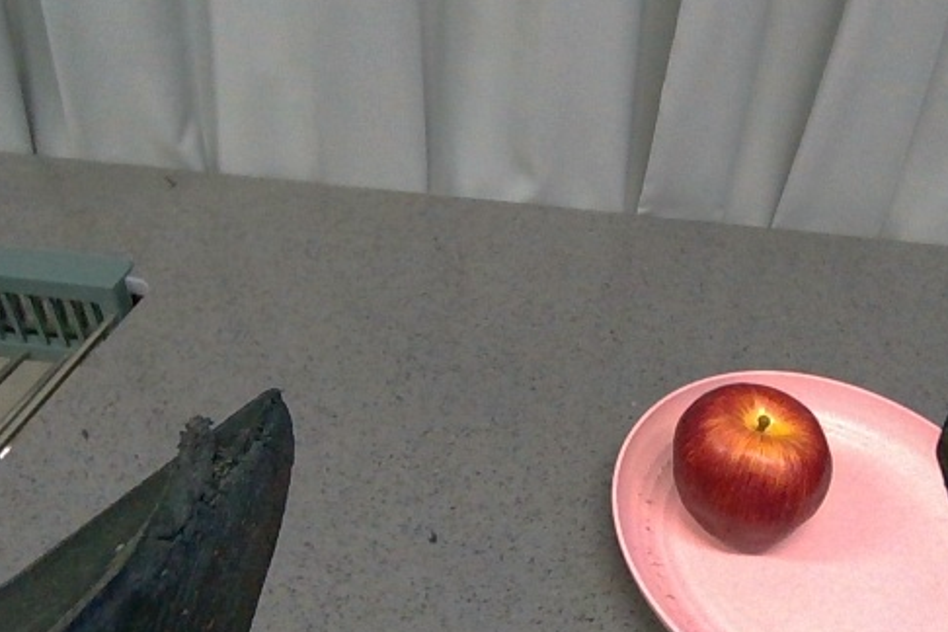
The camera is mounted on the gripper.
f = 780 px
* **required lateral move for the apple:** right
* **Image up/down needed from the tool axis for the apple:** down
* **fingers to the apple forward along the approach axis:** 20.5 cm
